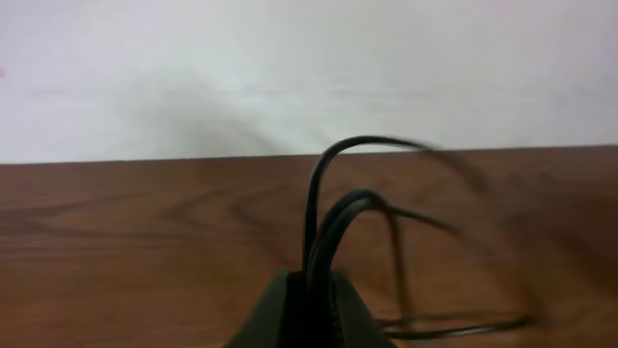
[INFO] depth reading for the spot at column 269, row 196 (centimetres): 51.0
[INFO] depth reading for the spot at column 343, row 110 (centimetres): 49.6
[INFO] depth reading for the spot at column 124, row 57 (centimetres): 36.5
[INFO] depth reading for the spot at column 24, row 309 (centimetres): 36.9
[INFO] depth reading for the spot at column 399, row 334 (centimetres): 42.2
